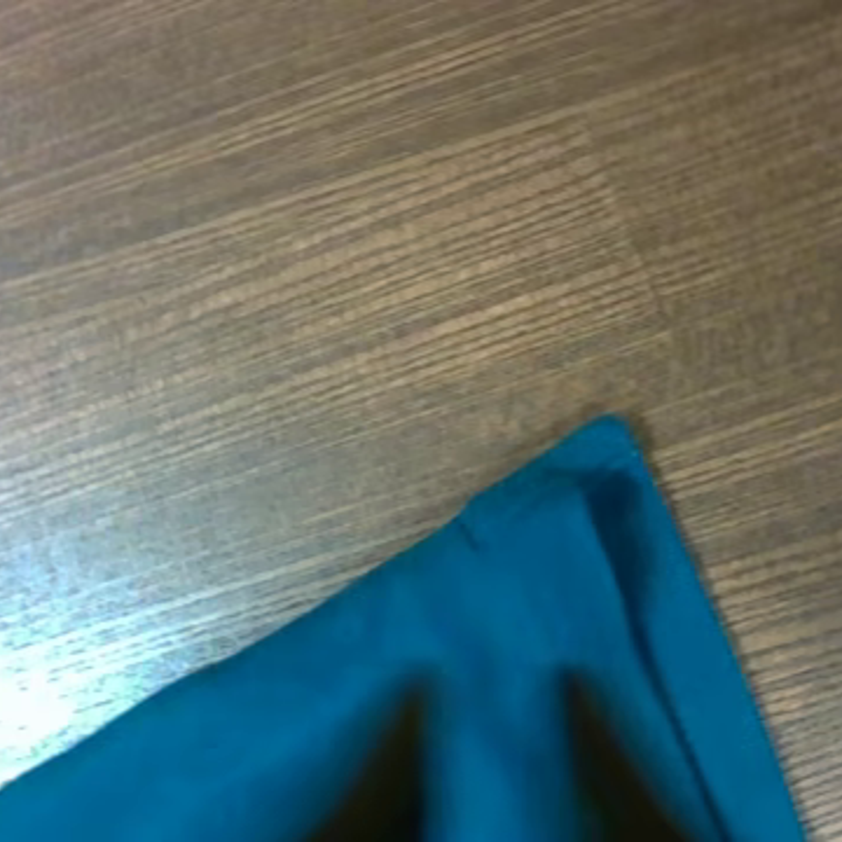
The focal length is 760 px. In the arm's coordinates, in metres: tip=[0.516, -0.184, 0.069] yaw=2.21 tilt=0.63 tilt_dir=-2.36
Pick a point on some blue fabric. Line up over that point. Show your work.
Blue fabric: pixel (546, 588)
Where the gripper would land: (543, 640)
Error right in the image: about 0.001 m
Error up in the image: about 0.012 m
Image right, in the arm's axes = (cos(yaw), sin(yaw)) = (cos(2.21), sin(2.21)) = (-0.597, 0.803)
Image up, in the arm's axes = (-sin(yaw), cos(yaw)) = (-0.803, -0.597)
Move = error right * image right + error up * image up = 0.001 * (-0.597, 0.803) + 0.012 * (-0.803, -0.597) = (-0.010, -0.006) m
Target = tip + move = (0.516, -0.184) + (-0.010, -0.006) = (0.506, -0.190) m
Length of the move = sqrt((-0.010)^2 + (-0.006)^2) = 0.012 m
Lined up to begin with (within 0.02 m)? 0.012 < 0.02, so yes
